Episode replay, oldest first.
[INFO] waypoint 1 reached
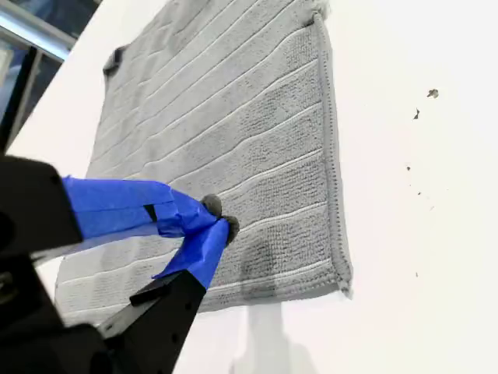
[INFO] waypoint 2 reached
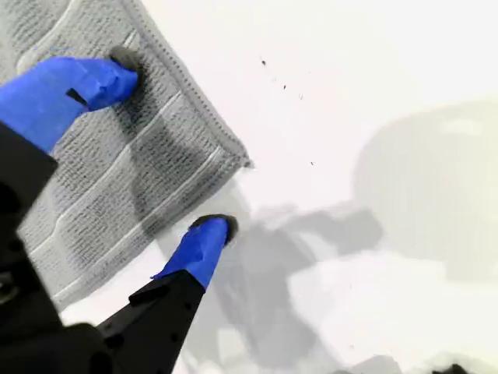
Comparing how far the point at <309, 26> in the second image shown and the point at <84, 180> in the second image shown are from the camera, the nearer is the point at <309, 26> in the second image shown.
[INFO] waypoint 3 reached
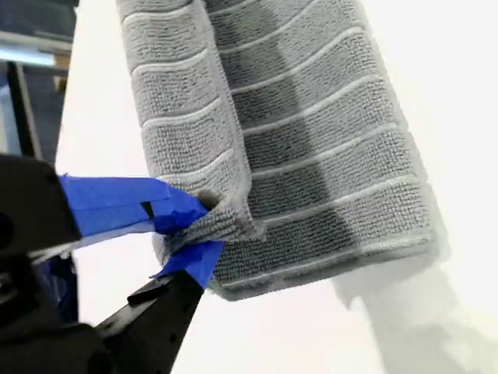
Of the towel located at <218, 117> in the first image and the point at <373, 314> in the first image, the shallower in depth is the point at <373, 314> in the first image.
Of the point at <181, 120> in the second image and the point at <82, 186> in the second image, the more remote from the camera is the point at <82, 186> in the second image.
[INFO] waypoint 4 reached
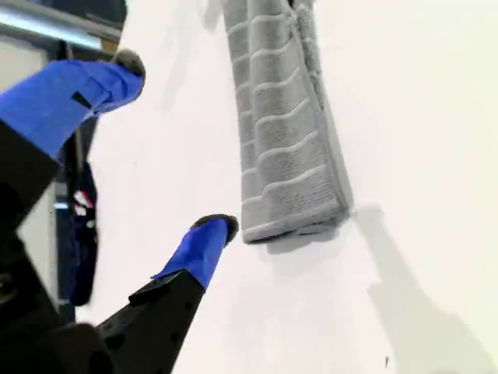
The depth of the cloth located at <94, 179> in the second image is 0.151 m.
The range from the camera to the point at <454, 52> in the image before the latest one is 0.148 m.
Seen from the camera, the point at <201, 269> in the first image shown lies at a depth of 0.107 m.
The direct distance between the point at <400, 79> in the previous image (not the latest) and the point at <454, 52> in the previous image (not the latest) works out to 0.024 m.
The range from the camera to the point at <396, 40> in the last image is 0.209 m.
